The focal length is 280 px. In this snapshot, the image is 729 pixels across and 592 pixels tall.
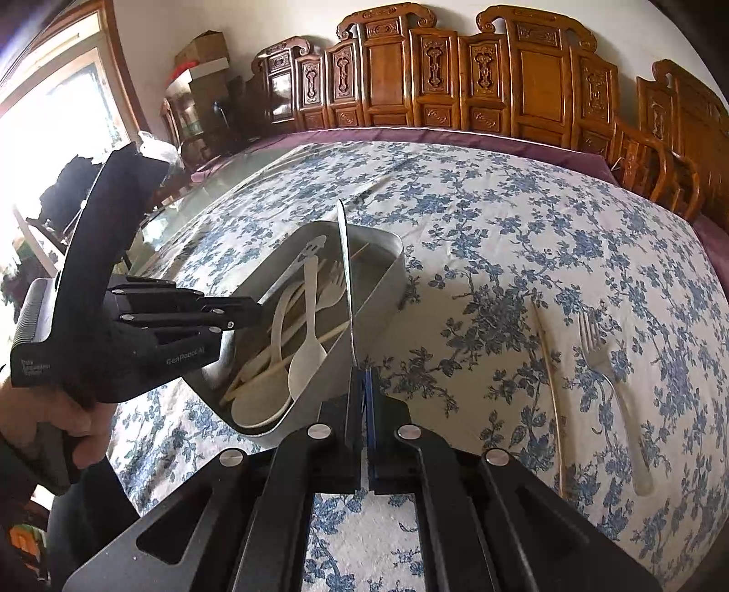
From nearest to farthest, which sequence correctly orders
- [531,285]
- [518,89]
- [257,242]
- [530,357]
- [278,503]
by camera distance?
1. [278,503]
2. [530,357]
3. [531,285]
4. [257,242]
5. [518,89]

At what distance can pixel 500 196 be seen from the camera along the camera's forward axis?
0.367 m

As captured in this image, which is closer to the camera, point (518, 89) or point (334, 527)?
point (334, 527)

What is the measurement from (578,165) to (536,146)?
0.618 ft

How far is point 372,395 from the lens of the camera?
0.333ft

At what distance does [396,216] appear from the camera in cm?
36.6

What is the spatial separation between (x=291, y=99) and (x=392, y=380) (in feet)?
5.707

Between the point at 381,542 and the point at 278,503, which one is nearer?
the point at 278,503

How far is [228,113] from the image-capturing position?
129.1cm

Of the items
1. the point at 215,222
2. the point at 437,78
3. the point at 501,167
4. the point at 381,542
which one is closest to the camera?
the point at 381,542

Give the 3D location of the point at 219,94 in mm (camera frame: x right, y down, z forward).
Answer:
(-970, -1445, 1303)

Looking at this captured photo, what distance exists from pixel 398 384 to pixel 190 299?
0.552ft

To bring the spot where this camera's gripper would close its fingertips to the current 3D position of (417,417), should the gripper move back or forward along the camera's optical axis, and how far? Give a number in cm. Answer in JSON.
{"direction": "forward", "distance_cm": 6.3}

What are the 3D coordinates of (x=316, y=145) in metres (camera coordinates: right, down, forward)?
(-0.127, -0.447, 0.676)

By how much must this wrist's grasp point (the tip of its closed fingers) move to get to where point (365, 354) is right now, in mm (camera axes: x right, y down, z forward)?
(1, 2, 101)

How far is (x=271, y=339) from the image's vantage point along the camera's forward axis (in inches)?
9.59

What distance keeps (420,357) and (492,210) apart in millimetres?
252

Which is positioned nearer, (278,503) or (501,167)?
(278,503)

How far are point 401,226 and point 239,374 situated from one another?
25.8cm

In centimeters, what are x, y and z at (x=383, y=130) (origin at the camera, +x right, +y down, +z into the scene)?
(9.2, -77.9, 105.8)

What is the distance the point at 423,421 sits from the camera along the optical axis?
0.622ft

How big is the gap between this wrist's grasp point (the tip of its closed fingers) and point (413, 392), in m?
0.090

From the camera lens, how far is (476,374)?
0.205 m

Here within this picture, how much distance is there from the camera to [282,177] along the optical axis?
55.8 cm

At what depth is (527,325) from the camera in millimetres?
222

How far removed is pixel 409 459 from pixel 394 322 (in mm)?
184

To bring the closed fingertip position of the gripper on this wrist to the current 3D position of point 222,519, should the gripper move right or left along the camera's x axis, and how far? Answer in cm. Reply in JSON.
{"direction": "left", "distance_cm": 3.3}
